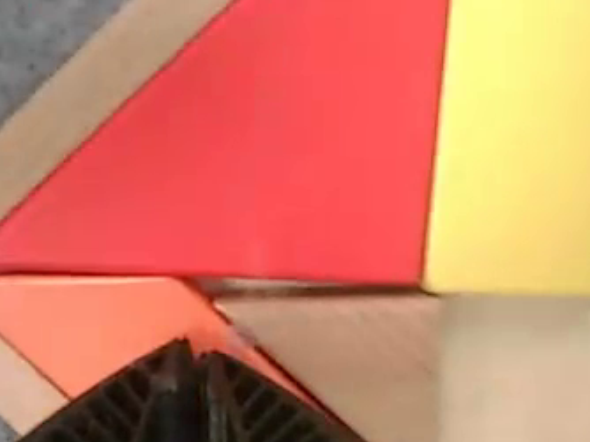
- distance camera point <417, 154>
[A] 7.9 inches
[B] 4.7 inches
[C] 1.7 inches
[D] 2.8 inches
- [B]
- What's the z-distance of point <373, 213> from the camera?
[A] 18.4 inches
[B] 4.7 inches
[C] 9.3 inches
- [B]
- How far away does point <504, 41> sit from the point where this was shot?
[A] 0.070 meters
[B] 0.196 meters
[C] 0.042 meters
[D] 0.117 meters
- [D]
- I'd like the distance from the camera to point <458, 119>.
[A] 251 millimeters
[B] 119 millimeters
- [B]
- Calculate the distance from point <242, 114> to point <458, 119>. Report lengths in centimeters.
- 3.1 centimeters
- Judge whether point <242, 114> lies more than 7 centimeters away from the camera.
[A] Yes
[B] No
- [A]
